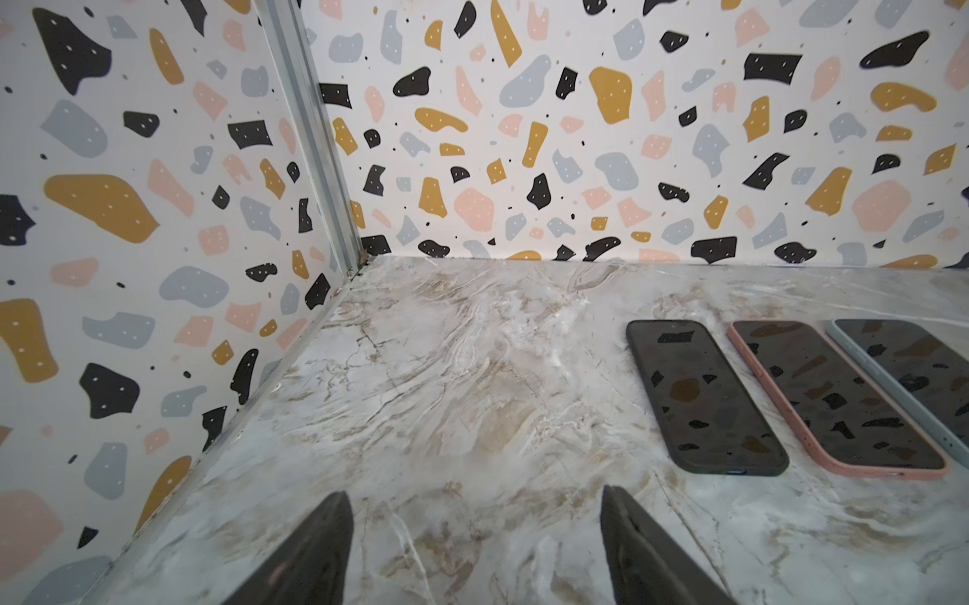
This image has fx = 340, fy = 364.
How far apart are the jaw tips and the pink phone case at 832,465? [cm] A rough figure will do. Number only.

28

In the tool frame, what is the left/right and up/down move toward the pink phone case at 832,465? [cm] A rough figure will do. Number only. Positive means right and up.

24, -10

